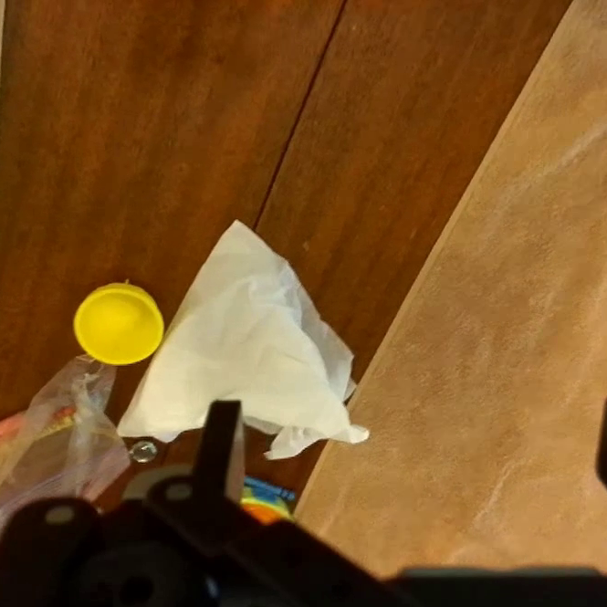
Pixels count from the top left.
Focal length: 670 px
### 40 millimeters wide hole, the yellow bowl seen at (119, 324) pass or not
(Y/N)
N

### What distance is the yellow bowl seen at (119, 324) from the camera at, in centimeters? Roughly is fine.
48 centimeters

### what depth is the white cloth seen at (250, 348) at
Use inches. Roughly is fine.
20 inches

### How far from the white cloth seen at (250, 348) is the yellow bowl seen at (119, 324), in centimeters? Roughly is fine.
10 centimeters

